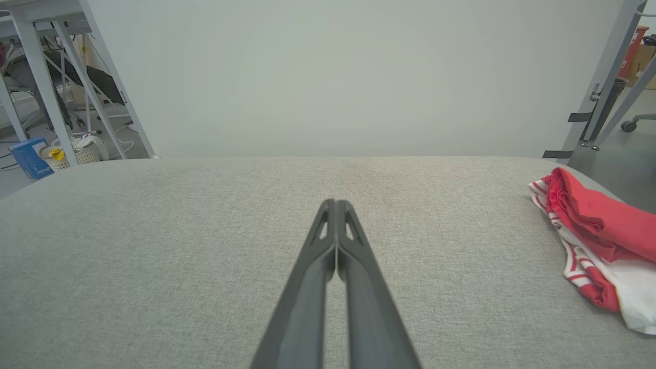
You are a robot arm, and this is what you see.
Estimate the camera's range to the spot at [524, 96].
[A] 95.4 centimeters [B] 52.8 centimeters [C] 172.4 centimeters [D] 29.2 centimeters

B

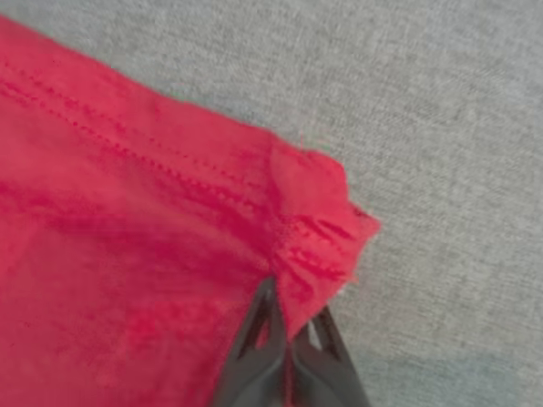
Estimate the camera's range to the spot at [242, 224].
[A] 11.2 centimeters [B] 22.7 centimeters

A

